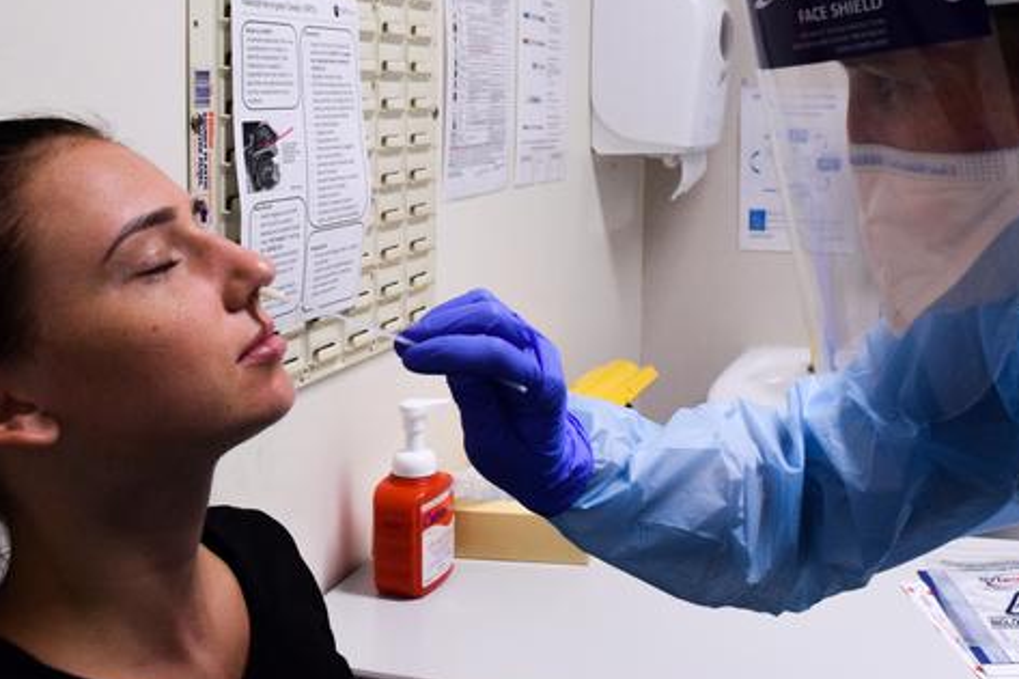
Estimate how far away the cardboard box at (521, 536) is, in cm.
152.6
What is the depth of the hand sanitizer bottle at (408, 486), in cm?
139.3
